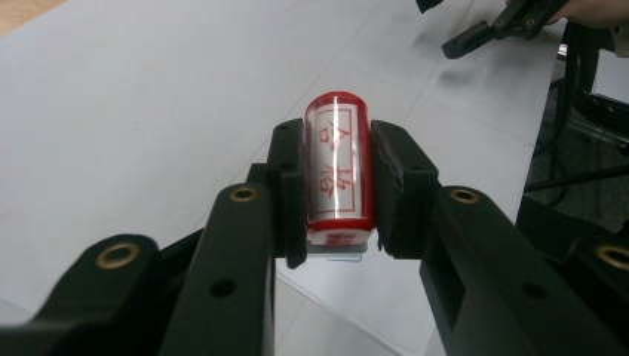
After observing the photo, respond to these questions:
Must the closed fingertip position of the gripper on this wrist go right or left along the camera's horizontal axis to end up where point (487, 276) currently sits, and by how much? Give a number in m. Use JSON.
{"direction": "right", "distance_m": 0.025}

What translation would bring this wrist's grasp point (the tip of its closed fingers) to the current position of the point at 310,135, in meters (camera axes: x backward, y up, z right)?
(-0.003, 0.010, -0.006)

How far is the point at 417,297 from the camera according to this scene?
20.7 cm

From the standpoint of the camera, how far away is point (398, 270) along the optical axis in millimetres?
216

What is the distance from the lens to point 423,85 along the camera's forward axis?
31.2 cm

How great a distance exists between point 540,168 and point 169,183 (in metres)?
1.201

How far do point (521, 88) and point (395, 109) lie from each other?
0.450 ft

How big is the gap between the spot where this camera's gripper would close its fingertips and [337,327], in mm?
133

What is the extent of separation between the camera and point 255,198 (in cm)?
7.8

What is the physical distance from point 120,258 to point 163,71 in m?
0.294

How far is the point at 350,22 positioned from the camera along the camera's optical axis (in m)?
0.357

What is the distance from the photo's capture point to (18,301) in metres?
0.199

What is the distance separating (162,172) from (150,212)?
0.112 ft

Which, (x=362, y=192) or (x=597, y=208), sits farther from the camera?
(x=597, y=208)

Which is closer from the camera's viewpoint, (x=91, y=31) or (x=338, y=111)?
(x=338, y=111)

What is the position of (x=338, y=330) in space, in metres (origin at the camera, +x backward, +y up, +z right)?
(-0.198, -0.094, 0.015)

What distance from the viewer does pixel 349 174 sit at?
4.05 inches

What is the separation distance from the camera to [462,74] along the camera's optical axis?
0.323 metres

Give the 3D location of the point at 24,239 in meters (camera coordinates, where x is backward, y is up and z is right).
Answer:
(-0.219, -0.042, -0.199)

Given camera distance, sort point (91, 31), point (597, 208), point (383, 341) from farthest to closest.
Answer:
point (597, 208)
point (91, 31)
point (383, 341)

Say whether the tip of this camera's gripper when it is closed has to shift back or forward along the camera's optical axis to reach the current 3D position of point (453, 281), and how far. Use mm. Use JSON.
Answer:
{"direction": "back", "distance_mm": 32}

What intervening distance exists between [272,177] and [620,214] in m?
1.391

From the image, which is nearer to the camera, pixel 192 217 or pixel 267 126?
pixel 192 217

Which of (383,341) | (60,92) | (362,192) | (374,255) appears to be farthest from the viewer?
(60,92)

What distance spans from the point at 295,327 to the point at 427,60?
283mm

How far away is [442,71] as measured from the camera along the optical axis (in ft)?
1.061

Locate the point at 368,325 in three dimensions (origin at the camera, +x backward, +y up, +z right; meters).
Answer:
(-0.198, -0.091, 0.033)
